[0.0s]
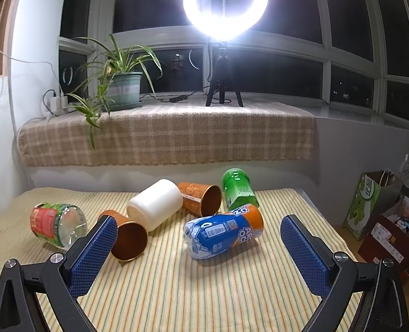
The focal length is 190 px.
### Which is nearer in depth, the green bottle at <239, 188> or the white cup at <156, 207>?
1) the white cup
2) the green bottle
1) the white cup

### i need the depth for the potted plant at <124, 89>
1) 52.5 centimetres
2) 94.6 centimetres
1) 52.5 centimetres

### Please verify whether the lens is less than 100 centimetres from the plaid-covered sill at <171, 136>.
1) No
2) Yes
2) Yes

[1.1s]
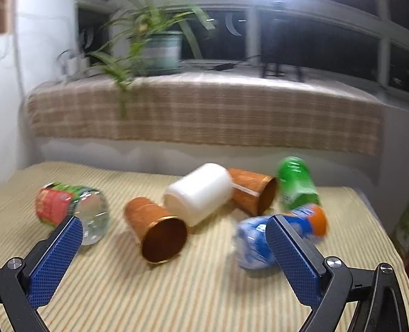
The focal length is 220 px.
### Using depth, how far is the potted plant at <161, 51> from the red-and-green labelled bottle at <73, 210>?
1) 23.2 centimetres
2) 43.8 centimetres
2) 43.8 centimetres

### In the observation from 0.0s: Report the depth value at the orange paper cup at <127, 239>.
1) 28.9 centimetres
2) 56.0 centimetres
1) 28.9 centimetres

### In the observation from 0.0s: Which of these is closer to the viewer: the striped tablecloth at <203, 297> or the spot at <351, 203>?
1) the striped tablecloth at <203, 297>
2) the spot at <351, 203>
1) the striped tablecloth at <203, 297>

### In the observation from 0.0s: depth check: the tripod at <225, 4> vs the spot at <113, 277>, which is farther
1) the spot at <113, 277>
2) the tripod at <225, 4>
2) the tripod at <225, 4>

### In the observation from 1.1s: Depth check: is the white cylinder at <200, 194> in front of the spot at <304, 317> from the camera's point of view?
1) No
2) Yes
1) No

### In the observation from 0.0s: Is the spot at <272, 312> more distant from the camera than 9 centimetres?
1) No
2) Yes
2) Yes

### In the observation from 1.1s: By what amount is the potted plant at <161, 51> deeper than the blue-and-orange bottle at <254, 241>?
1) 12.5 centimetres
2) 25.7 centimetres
2) 25.7 centimetres

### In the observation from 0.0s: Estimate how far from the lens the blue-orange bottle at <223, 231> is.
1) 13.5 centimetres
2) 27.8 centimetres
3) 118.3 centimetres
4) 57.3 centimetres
2) 27.8 centimetres

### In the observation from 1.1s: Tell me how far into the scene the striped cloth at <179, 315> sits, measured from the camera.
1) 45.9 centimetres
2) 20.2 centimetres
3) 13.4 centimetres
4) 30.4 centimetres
2) 20.2 centimetres

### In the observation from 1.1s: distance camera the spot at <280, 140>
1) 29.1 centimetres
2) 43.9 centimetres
2) 43.9 centimetres

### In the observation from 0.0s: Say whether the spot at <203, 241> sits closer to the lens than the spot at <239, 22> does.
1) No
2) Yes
2) Yes

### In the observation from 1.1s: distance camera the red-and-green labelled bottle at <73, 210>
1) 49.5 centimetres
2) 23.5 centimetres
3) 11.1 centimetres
2) 23.5 centimetres

